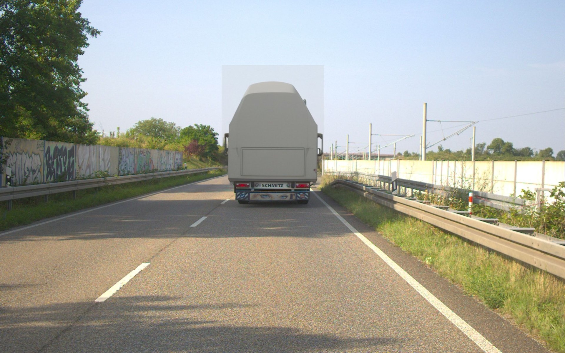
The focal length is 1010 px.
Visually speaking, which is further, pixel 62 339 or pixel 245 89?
pixel 245 89

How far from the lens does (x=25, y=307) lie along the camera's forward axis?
10.2 meters

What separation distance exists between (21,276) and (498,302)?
6.09 m

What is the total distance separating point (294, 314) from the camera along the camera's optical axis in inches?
389

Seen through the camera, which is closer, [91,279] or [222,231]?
[91,279]

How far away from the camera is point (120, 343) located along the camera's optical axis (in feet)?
26.8

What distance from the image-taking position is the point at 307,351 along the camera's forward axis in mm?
7935

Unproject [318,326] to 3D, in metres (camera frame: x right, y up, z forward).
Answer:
(0.34, -1.39, 9.18)

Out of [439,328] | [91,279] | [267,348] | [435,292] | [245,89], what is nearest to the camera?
[267,348]

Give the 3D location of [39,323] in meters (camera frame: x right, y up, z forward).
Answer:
(-2.20, -1.36, 9.19)

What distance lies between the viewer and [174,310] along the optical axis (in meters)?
10.0

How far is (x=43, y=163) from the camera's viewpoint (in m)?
37.3

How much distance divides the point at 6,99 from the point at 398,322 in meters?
21.5

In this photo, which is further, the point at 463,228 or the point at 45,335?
the point at 463,228

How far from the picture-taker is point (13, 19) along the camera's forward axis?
1101 inches

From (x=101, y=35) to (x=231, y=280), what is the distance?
19.7 metres

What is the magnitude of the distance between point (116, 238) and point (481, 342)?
11.5m

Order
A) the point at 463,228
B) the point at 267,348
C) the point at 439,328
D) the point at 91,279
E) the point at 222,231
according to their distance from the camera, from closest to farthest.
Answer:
the point at 267,348, the point at 439,328, the point at 91,279, the point at 463,228, the point at 222,231

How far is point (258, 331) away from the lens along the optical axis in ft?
29.0

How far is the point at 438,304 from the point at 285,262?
459 centimetres

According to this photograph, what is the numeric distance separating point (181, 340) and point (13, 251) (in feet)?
27.9

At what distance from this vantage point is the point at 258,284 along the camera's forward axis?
12.2 meters

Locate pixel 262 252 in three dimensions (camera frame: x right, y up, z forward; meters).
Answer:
(-0.29, -1.28, 16.31)
